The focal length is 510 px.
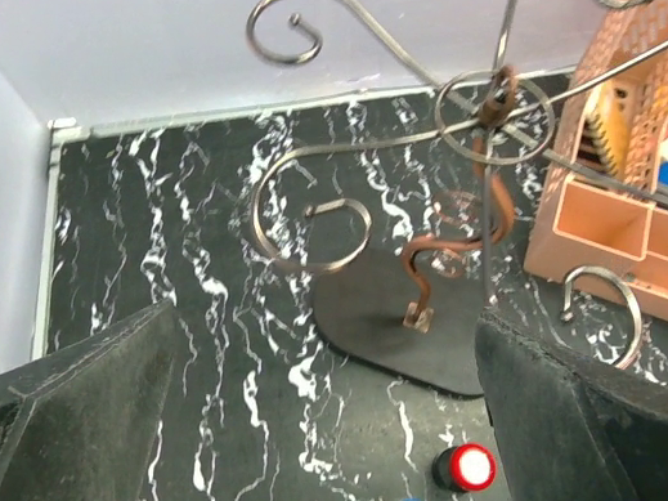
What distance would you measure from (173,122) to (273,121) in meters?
0.13

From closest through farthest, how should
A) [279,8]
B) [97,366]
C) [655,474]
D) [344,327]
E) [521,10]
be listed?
[655,474], [97,366], [344,327], [279,8], [521,10]

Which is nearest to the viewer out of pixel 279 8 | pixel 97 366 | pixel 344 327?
pixel 97 366

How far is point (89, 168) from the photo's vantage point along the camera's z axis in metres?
0.62

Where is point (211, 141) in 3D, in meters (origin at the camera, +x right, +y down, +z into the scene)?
(-0.154, -0.138, 0.636)

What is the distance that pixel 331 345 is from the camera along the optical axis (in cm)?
51.1

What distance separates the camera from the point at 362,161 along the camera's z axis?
62.1cm

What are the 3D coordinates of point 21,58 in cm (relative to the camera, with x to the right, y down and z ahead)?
(-35.3, -21.7, 56.2)

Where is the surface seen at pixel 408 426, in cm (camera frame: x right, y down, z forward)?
(7.1, 16.8, 48.0)

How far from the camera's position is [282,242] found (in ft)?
1.87

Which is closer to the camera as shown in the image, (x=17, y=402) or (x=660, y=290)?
(x=17, y=402)

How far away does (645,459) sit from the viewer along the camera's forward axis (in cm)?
6.7

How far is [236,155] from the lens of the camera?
2.054ft

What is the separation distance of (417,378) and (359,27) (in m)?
0.41

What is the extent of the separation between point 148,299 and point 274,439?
20.2cm

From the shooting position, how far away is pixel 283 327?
52.5 centimetres

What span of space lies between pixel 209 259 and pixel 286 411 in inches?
7.39

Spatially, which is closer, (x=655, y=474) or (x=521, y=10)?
(x=655, y=474)

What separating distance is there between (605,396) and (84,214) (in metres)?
0.61

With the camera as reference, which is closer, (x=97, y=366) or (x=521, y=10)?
(x=97, y=366)

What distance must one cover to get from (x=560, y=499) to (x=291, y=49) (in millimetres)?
609

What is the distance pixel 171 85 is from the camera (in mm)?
630

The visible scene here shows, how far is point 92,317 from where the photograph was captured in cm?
52.9
